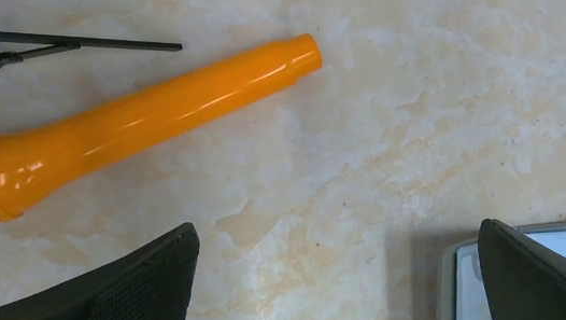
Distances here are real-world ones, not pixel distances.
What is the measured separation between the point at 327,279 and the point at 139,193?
0.455ft

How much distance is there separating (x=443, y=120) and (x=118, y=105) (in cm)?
22.0

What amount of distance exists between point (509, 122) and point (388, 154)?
4.02 inches

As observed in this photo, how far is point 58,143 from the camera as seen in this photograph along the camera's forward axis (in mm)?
271

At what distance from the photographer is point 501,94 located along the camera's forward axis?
341 mm

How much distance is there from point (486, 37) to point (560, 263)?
0.286 meters

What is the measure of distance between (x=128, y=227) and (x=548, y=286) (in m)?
0.269

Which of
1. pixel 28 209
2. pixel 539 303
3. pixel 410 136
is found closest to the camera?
pixel 539 303

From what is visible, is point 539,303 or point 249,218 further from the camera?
point 249,218

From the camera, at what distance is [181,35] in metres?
0.315

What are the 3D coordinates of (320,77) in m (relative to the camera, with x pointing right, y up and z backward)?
(0.027, 0.058, -0.325)

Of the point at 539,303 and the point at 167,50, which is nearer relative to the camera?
the point at 539,303

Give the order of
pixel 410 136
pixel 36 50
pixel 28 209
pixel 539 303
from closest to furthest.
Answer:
pixel 539 303
pixel 28 209
pixel 36 50
pixel 410 136

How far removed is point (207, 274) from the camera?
12.45 inches

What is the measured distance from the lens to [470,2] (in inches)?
13.32

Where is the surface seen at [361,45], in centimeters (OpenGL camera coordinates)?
(5.6, 8.1, -32.9)

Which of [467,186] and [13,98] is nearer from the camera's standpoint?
[13,98]

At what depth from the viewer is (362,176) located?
1.078 feet

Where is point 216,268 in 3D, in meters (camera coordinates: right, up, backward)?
(-0.043, -0.073, -0.317)

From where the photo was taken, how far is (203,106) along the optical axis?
0.287 m

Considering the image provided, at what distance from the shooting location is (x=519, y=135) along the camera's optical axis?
1.125 feet

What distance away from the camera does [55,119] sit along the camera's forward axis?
12.07 inches

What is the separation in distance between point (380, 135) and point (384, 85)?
3.6 centimetres
